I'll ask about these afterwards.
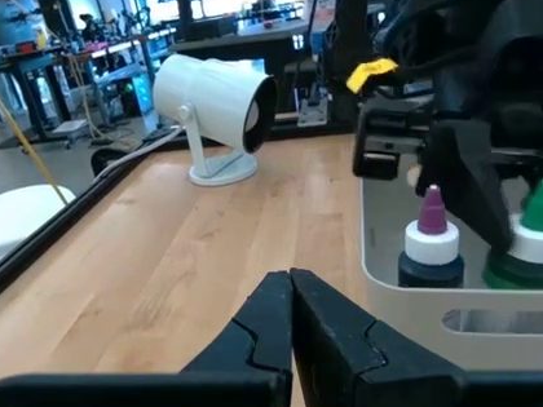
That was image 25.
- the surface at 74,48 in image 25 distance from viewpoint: 3.8 m
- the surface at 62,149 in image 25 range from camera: 3.9 m
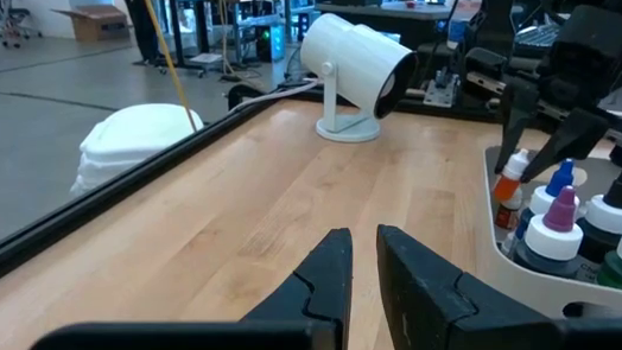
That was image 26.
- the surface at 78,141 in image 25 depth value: 4.1 m
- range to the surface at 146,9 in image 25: 4.3 m
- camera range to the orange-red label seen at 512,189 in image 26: 0.3 m
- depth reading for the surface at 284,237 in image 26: 0.4 m
